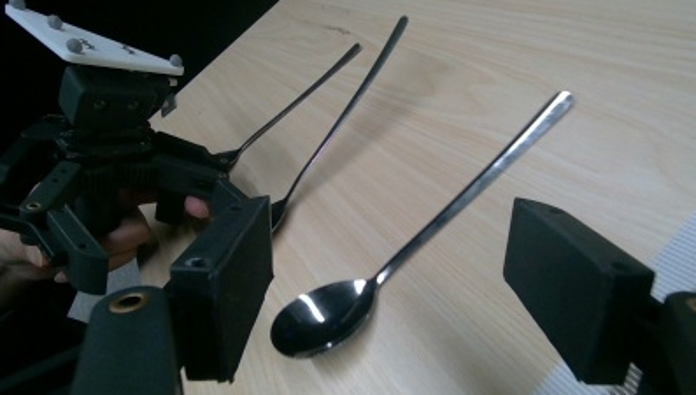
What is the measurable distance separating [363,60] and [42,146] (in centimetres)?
22.1

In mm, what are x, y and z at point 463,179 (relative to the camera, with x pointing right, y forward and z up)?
(58, 192, 9)

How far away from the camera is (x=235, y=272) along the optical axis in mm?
76

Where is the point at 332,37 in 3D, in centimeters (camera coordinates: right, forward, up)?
(-1.5, 35.6, 15.0)

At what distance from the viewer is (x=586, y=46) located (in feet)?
0.658

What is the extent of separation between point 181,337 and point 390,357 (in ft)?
0.363

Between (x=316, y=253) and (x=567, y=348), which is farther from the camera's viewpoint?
(x=316, y=253)

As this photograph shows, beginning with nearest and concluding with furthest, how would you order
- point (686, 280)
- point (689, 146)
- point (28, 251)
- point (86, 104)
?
point (686, 280) < point (689, 146) < point (86, 104) < point (28, 251)

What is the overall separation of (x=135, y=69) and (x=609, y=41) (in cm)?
25.6

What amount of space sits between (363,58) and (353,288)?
20.0cm

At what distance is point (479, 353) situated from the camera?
0.143 metres

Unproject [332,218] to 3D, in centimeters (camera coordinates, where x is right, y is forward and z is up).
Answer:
(-0.9, 22.2, -1.2)

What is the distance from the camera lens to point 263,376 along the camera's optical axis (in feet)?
0.606

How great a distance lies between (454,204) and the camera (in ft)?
0.608

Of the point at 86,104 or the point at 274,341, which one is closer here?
the point at 274,341

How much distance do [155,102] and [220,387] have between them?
168 millimetres

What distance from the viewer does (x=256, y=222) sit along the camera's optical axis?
8.8cm

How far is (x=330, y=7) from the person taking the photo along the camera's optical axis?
39.8 centimetres

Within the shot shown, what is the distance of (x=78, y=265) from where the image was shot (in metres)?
0.165

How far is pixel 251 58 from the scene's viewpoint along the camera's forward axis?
425 mm

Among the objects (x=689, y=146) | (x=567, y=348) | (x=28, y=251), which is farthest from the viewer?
(x=28, y=251)

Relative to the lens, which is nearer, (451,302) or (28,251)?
(451,302)
